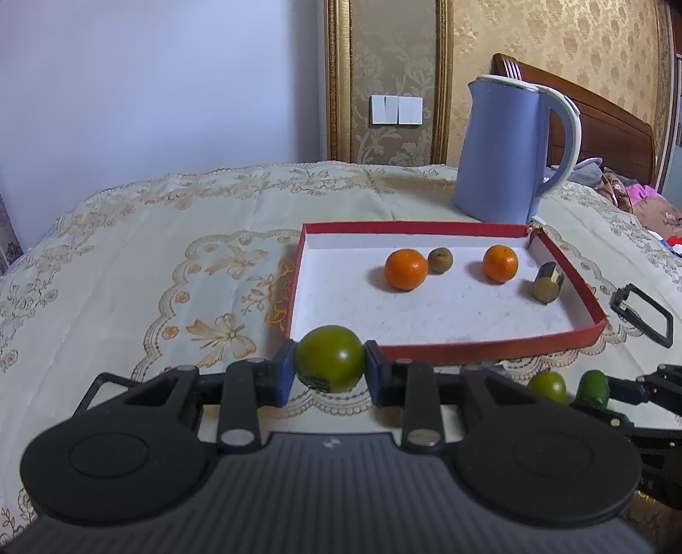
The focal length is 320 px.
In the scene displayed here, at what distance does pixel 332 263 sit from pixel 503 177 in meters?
0.29

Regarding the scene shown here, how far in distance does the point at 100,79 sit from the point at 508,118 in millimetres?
1060

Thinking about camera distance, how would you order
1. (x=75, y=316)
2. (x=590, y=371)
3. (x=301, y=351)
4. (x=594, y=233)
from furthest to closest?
(x=594, y=233) → (x=75, y=316) → (x=590, y=371) → (x=301, y=351)

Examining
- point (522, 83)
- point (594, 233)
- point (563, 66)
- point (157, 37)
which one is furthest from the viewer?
point (563, 66)

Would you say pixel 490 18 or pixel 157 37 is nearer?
pixel 157 37

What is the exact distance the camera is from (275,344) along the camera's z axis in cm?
27.0

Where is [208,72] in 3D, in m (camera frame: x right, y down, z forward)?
(-0.360, -0.578, 0.753)

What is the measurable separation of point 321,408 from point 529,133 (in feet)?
1.49

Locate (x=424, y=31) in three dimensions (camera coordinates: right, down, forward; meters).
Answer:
(0.288, -0.731, 0.746)

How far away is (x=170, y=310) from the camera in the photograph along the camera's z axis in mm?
303

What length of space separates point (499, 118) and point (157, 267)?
0.52 m

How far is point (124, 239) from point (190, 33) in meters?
0.68

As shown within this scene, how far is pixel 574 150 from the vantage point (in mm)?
335

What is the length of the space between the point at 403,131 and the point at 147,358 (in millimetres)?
935

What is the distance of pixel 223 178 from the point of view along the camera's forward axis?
623mm

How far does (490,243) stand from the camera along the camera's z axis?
0.39 meters

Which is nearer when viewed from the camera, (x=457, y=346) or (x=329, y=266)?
(x=457, y=346)

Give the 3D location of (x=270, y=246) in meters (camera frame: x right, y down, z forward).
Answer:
(-0.078, -0.029, 0.402)

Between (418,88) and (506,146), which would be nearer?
(506,146)

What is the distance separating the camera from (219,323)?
291 mm

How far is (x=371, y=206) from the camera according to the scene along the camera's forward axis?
0.50 m

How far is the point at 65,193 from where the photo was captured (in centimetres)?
78.0

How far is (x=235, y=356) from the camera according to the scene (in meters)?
0.26
